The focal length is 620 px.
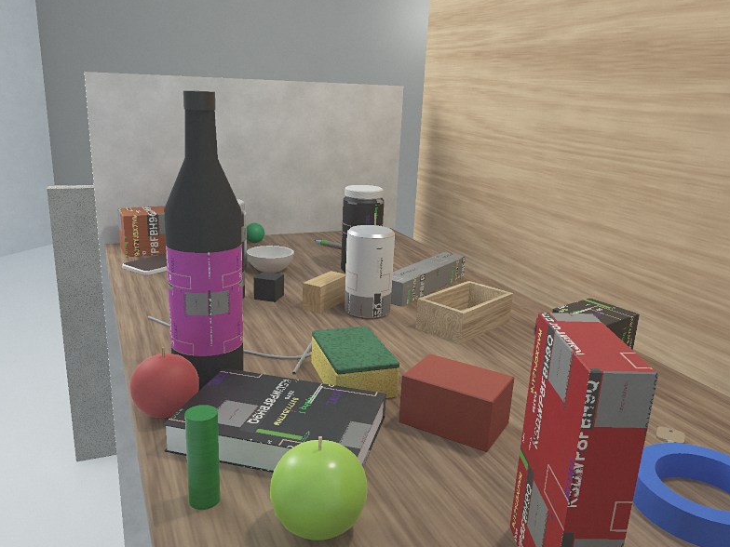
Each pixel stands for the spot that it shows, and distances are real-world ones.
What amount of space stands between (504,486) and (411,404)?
11.8 centimetres

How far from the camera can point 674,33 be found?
799mm

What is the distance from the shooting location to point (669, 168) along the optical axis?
82.3 cm

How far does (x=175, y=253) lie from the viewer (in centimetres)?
61.2

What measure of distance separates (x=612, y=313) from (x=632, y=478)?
42.9 cm

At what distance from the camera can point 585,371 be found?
13.30 inches

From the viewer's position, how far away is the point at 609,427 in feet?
1.123

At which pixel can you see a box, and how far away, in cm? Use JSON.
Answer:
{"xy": [580, 438], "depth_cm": 34.4}

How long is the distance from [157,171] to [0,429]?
1600 mm

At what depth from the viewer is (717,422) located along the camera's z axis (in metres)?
0.634

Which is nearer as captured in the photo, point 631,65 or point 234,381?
point 234,381

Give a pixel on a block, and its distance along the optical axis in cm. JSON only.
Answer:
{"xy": [268, 286], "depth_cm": 91.5}

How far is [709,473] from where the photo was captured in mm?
530

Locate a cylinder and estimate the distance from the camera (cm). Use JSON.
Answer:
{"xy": [202, 456], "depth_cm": 45.8}

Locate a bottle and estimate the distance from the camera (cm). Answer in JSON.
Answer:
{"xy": [204, 250], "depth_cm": 60.6}

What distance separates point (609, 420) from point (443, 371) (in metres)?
0.267

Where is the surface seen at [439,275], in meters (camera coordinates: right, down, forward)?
(0.121, 0.004, 1.007)

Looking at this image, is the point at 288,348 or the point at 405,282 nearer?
the point at 288,348

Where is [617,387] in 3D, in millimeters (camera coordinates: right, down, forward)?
(136, 62, 335)

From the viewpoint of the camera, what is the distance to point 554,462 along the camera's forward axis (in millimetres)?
379

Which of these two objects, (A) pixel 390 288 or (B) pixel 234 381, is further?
(A) pixel 390 288
